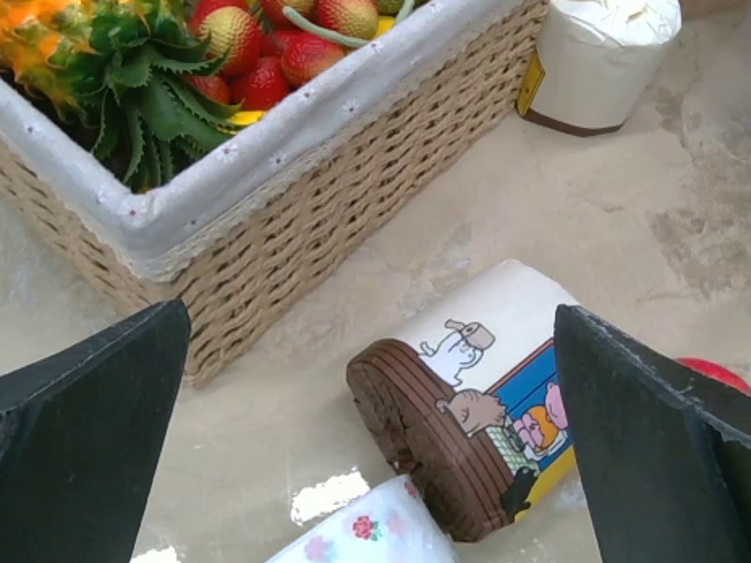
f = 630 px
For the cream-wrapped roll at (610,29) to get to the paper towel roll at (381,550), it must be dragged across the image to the left.
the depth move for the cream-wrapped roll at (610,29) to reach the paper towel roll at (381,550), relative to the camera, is closer
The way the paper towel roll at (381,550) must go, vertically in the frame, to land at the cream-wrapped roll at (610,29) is up.
